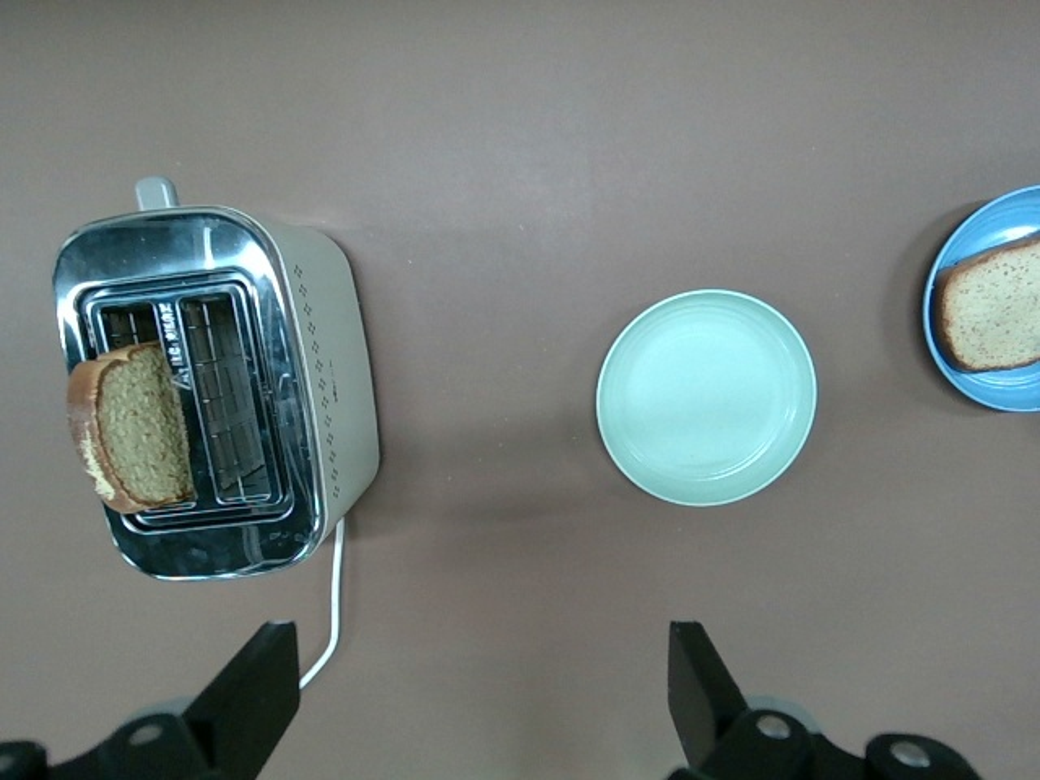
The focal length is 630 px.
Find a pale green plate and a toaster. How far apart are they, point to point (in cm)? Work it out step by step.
Pale green plate: at (706, 394), depth ≈ 58.5 cm
Toaster: at (247, 299), depth ≈ 39.9 cm
Offset in the image plane ≈ 34.9 cm
Depth offset = 58.5 - 39.9 = 18.6 cm
Total distance = √(offset in the image plane² + depth offset²) = √(34.9² + 18.6²) = 39.5 cm
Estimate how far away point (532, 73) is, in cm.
54.4
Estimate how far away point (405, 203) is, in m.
0.56
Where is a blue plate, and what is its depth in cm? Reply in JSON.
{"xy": [1009, 218], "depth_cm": 55.1}
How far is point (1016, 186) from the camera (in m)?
0.56
